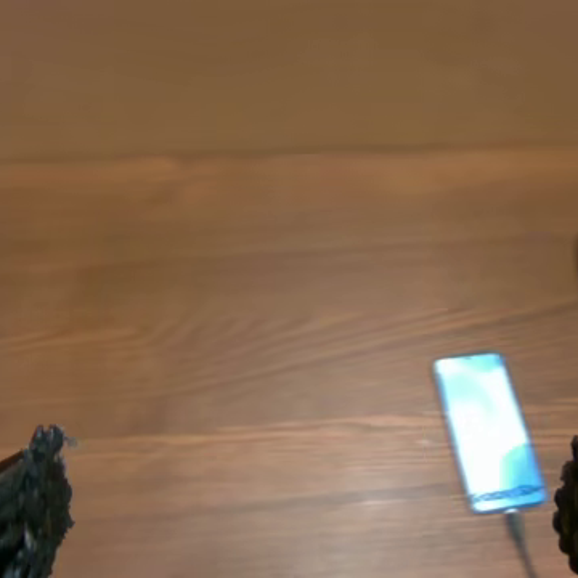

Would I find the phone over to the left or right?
right

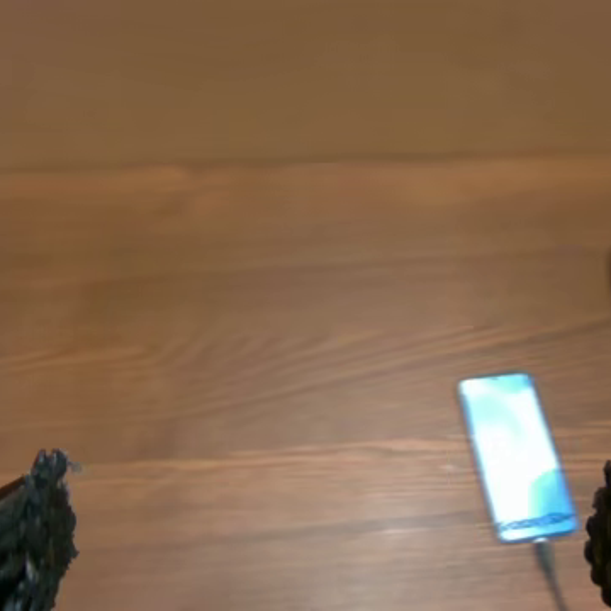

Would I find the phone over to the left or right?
right

